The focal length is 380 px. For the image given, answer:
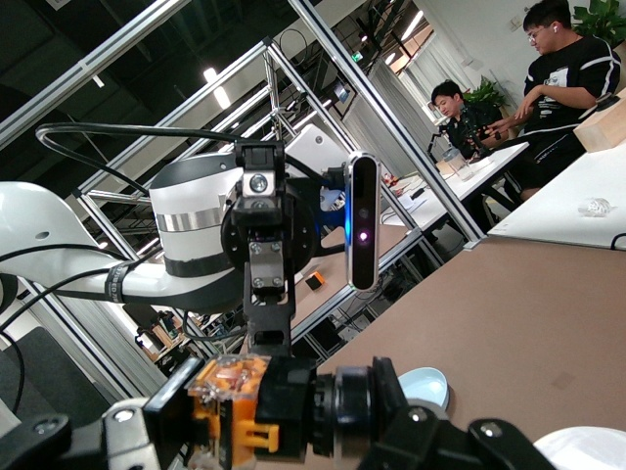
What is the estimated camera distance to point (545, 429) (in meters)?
0.528

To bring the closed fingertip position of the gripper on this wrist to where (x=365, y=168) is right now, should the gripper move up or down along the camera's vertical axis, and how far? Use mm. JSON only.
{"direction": "up", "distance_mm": 99}

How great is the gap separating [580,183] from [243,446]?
1297 millimetres

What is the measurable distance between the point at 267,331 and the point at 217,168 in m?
0.166

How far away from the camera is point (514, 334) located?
748mm

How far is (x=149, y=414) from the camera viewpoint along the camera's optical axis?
0.112 metres

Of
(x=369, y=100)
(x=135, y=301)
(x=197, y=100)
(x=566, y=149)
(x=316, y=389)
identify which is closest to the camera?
(x=316, y=389)

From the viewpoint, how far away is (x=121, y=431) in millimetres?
104

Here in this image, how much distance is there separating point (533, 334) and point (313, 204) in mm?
650

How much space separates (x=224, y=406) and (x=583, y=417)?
579mm

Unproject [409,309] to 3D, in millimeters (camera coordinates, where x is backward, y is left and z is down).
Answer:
(-1208, -300, 234)

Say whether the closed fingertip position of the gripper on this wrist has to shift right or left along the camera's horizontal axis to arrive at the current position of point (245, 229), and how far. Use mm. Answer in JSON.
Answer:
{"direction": "left", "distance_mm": 26}

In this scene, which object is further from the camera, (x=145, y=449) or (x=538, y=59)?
(x=538, y=59)

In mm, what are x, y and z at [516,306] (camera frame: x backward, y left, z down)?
(-818, -439, 153)

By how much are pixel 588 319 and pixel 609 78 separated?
84.60 inches

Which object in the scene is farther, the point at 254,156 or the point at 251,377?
the point at 254,156

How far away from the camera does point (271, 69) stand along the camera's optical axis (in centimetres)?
216.8

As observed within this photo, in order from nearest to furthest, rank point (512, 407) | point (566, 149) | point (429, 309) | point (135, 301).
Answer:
point (135, 301), point (512, 407), point (429, 309), point (566, 149)

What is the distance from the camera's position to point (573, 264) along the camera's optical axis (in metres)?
0.804

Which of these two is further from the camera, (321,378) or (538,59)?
(538,59)

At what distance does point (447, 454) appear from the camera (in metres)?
0.102

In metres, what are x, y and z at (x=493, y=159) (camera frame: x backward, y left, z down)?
(-2.297, -1.086, -0.472)

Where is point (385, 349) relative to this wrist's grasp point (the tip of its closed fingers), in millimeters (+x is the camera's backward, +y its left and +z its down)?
(-911, -211, 260)

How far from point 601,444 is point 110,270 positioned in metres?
0.483

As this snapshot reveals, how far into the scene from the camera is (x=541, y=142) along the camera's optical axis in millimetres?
2324

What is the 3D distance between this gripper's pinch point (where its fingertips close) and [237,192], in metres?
0.115

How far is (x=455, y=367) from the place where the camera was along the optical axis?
2.589 ft
